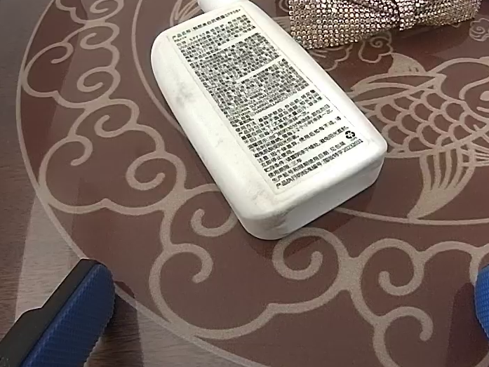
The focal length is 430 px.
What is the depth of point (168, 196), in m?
0.130
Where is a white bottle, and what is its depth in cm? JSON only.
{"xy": [284, 144], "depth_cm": 12.1}
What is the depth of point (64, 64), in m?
0.167
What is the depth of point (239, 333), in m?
0.106
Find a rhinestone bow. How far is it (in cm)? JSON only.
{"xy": [350, 8], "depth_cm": 15.9}
